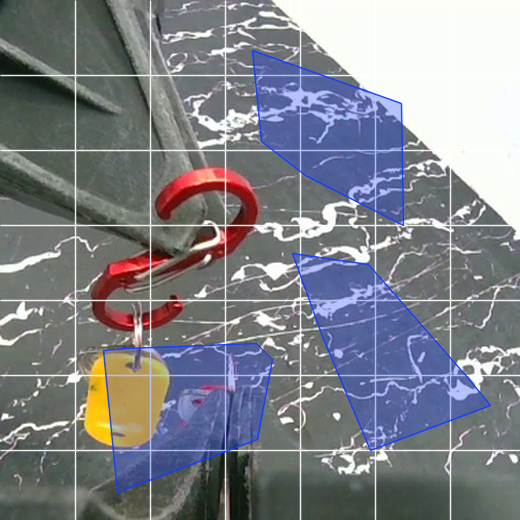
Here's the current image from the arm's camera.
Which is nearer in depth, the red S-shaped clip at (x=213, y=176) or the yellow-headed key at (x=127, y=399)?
The red S-shaped clip
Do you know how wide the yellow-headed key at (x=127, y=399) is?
22 mm
